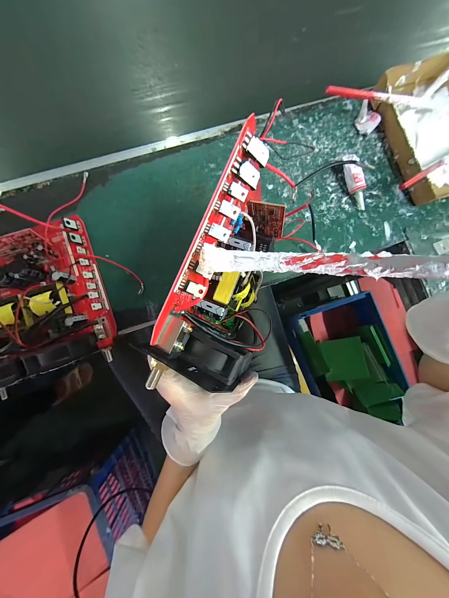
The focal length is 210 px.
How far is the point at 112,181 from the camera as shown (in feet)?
1.087

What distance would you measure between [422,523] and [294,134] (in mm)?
479

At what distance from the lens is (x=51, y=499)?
55.0 cm

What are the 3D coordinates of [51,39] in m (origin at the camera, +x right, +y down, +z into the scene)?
(-0.466, -0.702, 0.561)

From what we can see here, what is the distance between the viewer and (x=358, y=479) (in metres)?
0.170

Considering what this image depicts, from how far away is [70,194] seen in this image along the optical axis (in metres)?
0.325

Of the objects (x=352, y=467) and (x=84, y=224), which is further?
(x=84, y=224)

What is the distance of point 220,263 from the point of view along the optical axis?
0.464 ft

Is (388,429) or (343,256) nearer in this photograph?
(343,256)

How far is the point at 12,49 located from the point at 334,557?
3.412ft

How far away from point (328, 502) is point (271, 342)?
1.157 ft

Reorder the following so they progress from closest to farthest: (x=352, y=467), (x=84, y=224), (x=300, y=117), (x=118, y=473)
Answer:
1. (x=352, y=467)
2. (x=84, y=224)
3. (x=300, y=117)
4. (x=118, y=473)

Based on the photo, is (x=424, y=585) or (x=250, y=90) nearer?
(x=424, y=585)

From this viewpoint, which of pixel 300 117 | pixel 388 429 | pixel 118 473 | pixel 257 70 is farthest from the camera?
pixel 257 70

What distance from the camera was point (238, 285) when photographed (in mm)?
194

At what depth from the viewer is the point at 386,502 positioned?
153mm

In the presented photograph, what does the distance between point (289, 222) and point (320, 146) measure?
14.6 cm

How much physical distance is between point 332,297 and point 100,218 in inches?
42.67

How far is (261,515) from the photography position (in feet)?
0.541

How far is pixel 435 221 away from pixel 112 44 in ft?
3.336

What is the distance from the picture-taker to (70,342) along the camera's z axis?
0.835ft

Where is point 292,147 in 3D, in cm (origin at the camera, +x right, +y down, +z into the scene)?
(11.4, -25.6, 35.0)

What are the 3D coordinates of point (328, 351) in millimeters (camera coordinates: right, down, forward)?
(440, 224, 881)
